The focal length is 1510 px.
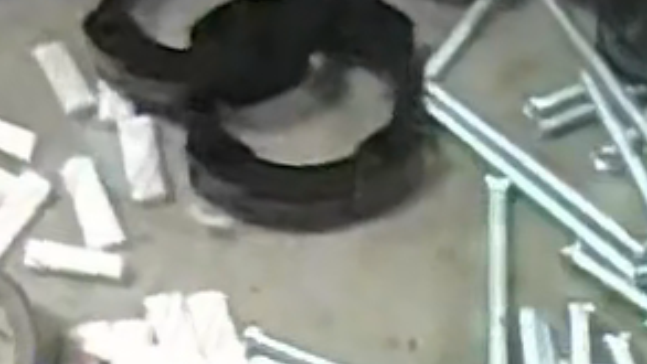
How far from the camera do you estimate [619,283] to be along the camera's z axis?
0.29 m

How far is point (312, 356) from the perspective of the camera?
0.941 feet

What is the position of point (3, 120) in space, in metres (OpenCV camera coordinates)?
(-0.068, -0.013, 0.323)

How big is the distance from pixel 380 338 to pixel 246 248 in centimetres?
3.4

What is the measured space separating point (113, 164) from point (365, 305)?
0.205ft

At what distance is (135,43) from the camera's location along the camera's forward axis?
32.5cm

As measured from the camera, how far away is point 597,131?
31.5cm

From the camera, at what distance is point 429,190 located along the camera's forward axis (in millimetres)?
312

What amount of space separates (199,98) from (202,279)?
1.66 inches

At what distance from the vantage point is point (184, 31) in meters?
0.33

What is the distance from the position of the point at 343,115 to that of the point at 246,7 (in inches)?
1.28

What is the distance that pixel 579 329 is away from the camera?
28.4 cm

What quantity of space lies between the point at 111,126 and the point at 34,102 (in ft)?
0.06

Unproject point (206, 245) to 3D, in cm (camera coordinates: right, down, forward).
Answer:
(-2.4, 1.3, 30.5)

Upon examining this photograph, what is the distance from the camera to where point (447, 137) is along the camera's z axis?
1.041 feet

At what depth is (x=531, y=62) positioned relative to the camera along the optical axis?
0.33m

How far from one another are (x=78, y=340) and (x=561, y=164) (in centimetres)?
10.6

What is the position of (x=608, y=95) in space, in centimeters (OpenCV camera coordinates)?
(5.9, -1.8, 31.5)
